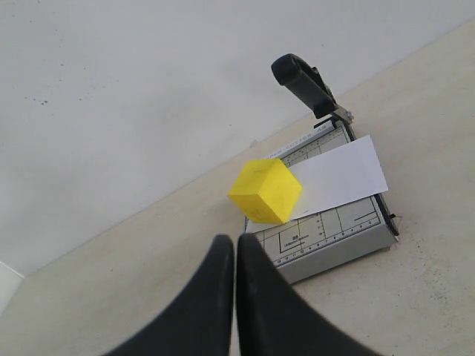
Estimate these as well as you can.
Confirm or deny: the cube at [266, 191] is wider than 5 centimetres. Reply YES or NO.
YES.
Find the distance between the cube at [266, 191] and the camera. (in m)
0.441 metres.
